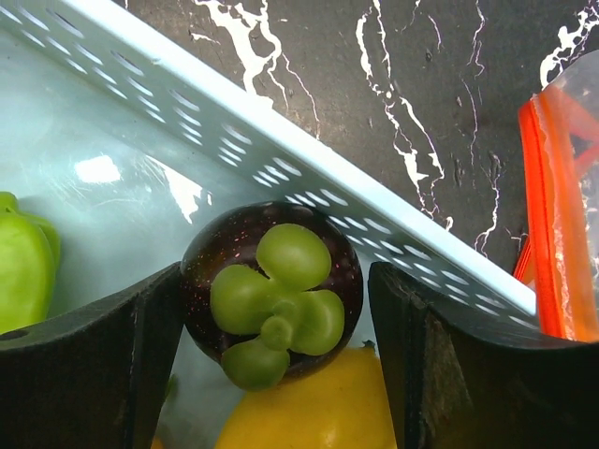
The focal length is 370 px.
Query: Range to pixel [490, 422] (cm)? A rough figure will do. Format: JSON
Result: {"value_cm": 7}
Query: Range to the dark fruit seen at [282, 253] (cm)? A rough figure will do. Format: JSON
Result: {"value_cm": 10}
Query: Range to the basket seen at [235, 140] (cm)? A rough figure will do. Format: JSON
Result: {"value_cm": 10}
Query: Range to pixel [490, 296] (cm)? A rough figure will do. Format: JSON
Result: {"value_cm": 10}
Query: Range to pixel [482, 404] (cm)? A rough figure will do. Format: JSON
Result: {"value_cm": 7}
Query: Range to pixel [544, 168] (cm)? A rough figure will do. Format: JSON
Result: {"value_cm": 11}
